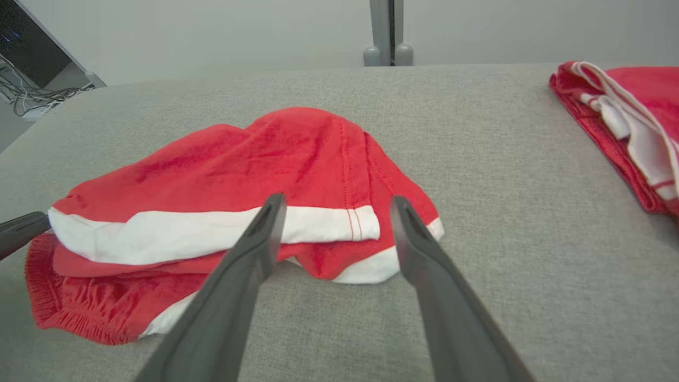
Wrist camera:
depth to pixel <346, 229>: 157mm
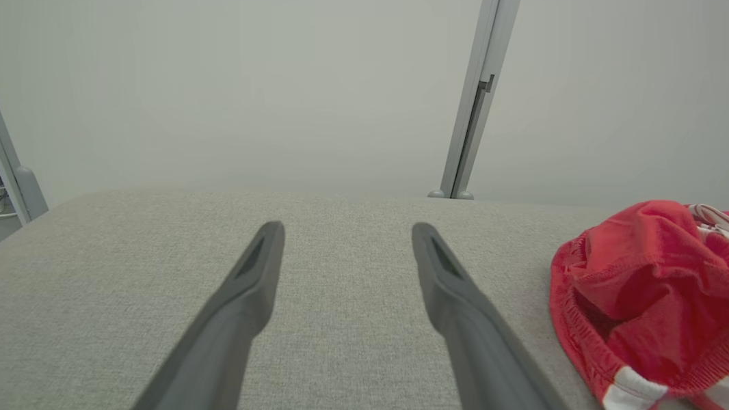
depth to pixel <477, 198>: 811mm
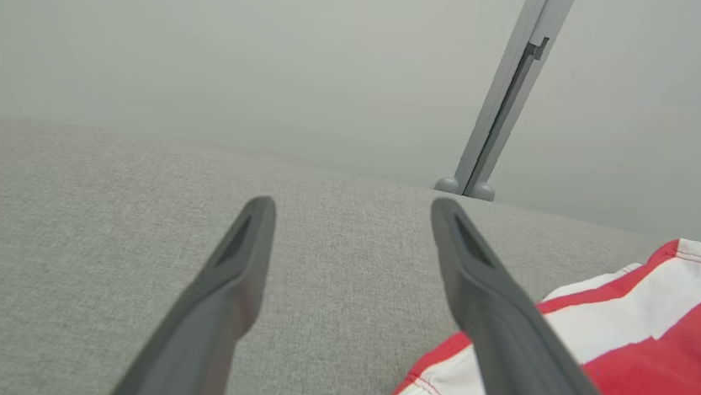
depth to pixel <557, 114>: 657mm
